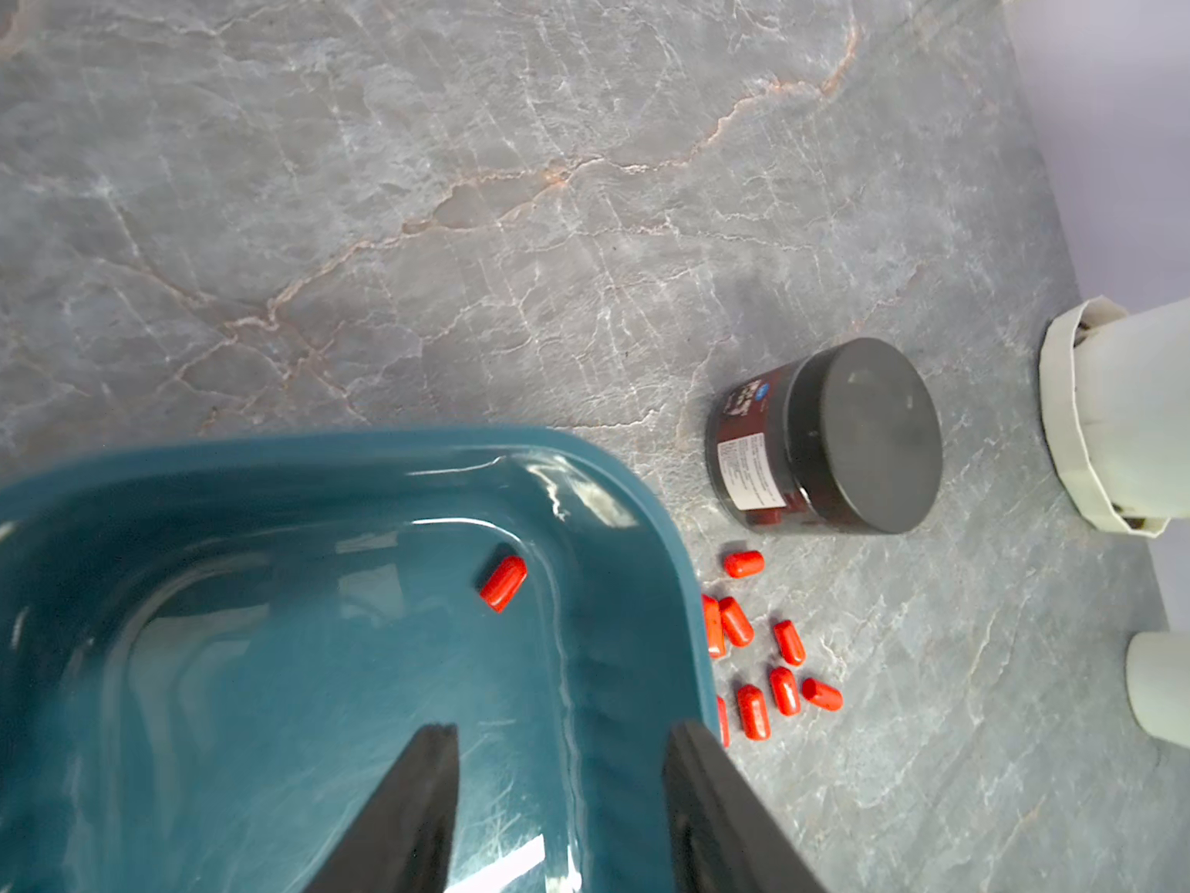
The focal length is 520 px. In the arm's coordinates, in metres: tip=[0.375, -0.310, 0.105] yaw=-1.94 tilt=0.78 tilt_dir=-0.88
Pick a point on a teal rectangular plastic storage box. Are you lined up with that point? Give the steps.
Teal rectangular plastic storage box: at (286, 642)
Spot straight below the gripper: (439, 670)
Offset right in the image: about -0.046 m
Offset up in the image: about 0.011 m
Image right, in the arm's axes = (cos(yaw), sin(yaw)) = (cos(-1.94), sin(-1.94)) = (-0.361, -0.933)
Image up, in the arm's axes = (-sin(yaw), cos(yaw)) = (0.933, -0.361)
Move = offset right * image right + offset up * image up = -0.046 * (-0.361, -0.933) + 0.011 * (0.933, -0.361) = (0.027, 0.039) m
Goal = tip + move = (0.375, -0.310) + (0.027, 0.039) = (0.402, -0.271) m
Distance to move = sqrt(0.027^2 + 0.039^2) = 0.047 m
Lined up (within 0.02 m)? 0.047 >= 0.02, so no
